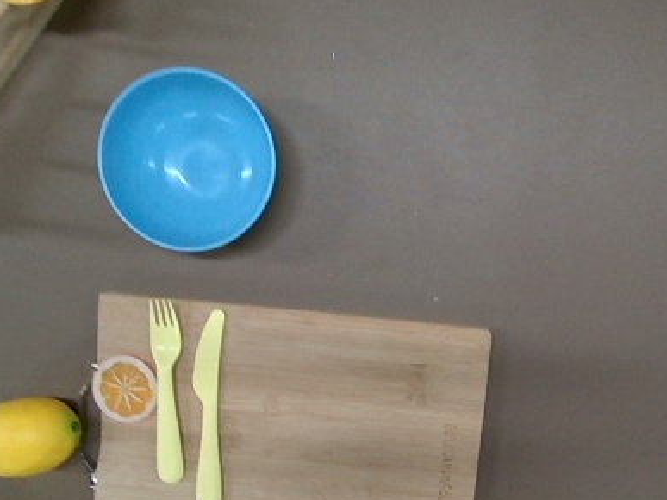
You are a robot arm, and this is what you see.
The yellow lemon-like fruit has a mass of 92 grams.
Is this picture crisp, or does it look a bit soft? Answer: A bit soft
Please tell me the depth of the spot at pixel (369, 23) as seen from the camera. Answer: 55.5 cm
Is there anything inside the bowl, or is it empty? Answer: It's empty
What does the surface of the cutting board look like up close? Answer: It has a light brown wood grain with streaks running along it.
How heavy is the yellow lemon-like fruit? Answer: 92 grams
